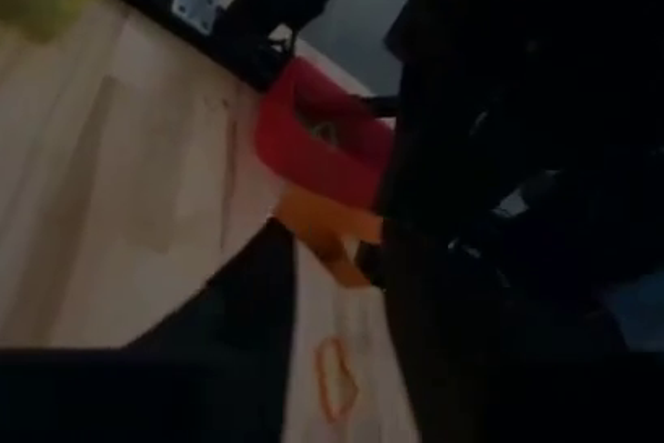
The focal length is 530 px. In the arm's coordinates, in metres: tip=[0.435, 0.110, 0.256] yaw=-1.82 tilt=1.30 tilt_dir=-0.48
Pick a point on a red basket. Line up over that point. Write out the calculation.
Red basket: pixel (286, 151)
Spot straight below the gripper: below the picture
Error right in the picture ≈ 0.151 m
Error up in the picture ≈ 0.346 m
Picture right, in the arm's axes = (cos(yaw), sin(yaw)) = (cos(-1.82), sin(-1.82)) = (-0.247, -0.969)
Picture up, in the arm's axes = (-sin(yaw), cos(yaw)) = (0.969, -0.247)
Move = error right × picture right + error up × picture up = 0.151 × (-0.247, -0.969) + 0.346 × (0.969, -0.247) = (0.298, -0.232) m
Goal = tip + move = (0.435, 0.110) + (0.298, -0.232) = (0.733, -0.122) m
Length of the move = √(0.298² + (-0.232)²) = 0.378 m
Already lined up (within 0.02 m)? 0.378 ≥ 0.02, so no
